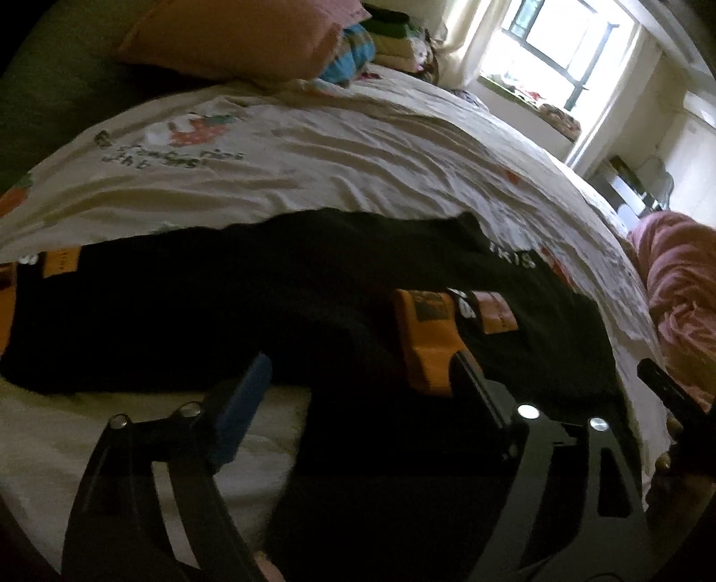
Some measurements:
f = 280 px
Estimate, in the real 3D scene, the distance from the surface at x=173, y=174 to the orange cuff at pixel x=430, y=345. Roughly is fine. roughly 30 cm
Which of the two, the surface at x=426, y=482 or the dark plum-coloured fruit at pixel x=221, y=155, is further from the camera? There isn't a dark plum-coloured fruit in this view.
What is the distance between the camera and the surface at x=175, y=227? Roughly is fine. Roughly 20 cm from the viewpoint.
